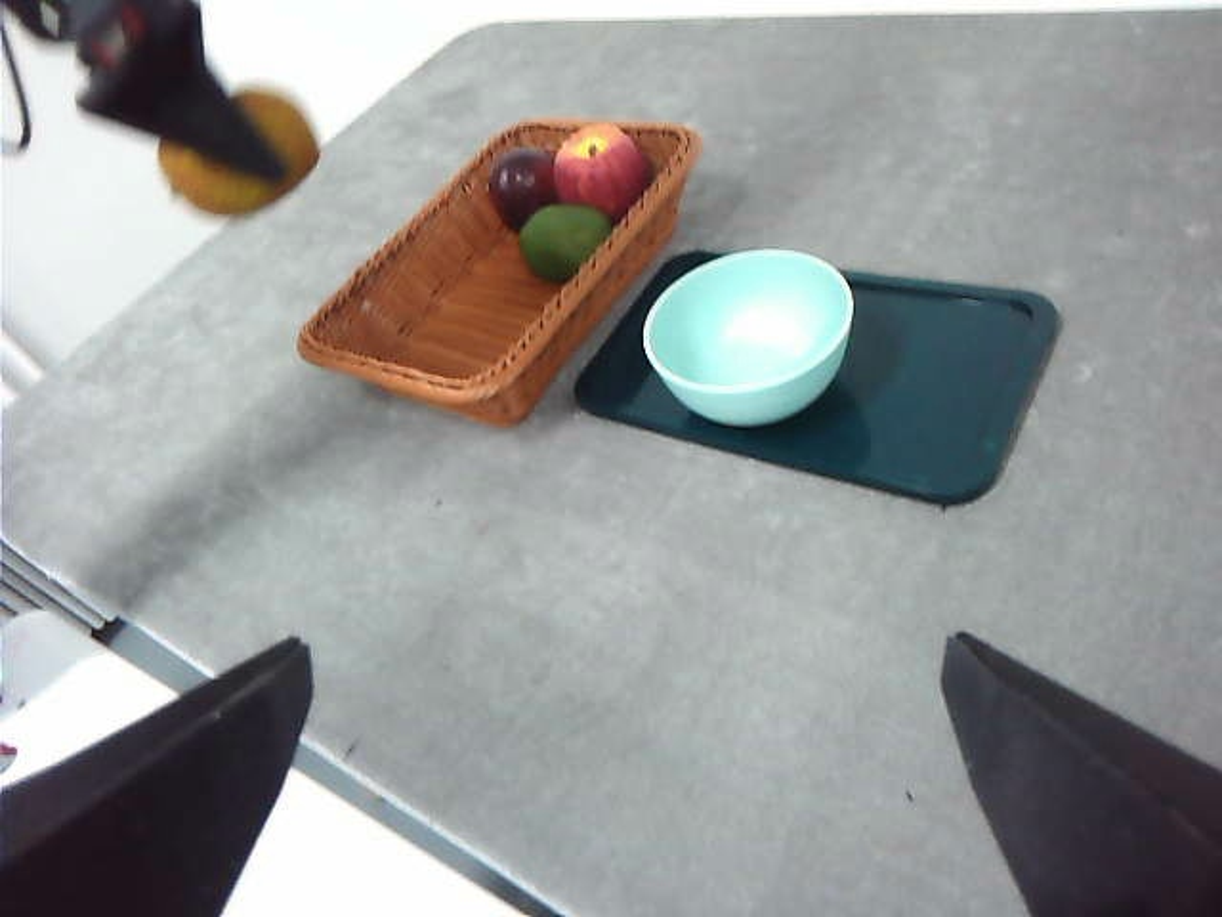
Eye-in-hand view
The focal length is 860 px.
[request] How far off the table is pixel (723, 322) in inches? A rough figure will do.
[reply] approx. 1in
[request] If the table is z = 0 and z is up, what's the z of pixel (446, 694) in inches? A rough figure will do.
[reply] approx. 0in
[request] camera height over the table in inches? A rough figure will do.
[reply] approx. 15in
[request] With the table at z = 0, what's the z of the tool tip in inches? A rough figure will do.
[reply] approx. 11in
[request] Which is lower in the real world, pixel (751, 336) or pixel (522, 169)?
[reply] pixel (751, 336)
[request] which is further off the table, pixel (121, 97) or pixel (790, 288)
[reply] pixel (121, 97)
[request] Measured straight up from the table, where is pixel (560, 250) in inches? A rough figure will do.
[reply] approx. 2in
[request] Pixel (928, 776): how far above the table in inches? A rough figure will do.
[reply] approx. 0in
